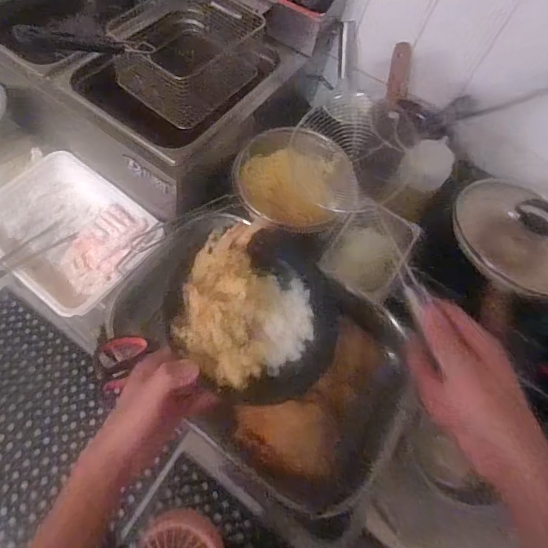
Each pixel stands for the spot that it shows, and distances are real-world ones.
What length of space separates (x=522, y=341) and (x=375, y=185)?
285mm

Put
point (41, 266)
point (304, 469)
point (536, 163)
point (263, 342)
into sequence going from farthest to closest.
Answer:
point (536, 163) > point (41, 266) > point (304, 469) > point (263, 342)

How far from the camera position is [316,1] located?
0.65 m

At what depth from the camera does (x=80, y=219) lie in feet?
2.26

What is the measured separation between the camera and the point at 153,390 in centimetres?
41.6

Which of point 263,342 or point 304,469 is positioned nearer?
point 263,342

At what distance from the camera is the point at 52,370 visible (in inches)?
53.83

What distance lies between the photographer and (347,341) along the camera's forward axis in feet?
2.14

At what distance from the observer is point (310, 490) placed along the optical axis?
580 mm

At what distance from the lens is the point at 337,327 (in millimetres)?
652

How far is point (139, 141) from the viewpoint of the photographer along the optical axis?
0.57m

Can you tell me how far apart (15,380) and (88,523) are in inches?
44.54

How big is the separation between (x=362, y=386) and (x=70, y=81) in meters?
0.60

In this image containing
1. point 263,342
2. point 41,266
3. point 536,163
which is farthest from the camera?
point 536,163

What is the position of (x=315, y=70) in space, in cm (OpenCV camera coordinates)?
(7.6, -39.2, 81.4)

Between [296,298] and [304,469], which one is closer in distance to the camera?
[296,298]

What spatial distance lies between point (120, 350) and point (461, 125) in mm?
639

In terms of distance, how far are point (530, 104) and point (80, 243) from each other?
717mm

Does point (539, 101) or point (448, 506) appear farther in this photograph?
point (539, 101)

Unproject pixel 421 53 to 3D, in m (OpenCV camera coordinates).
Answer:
(0.235, -0.360, 0.709)

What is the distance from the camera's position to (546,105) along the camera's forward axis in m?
0.70

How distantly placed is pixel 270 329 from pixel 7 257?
0.40 metres

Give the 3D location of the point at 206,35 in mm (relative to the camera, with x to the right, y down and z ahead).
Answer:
(-121, -423, 718)
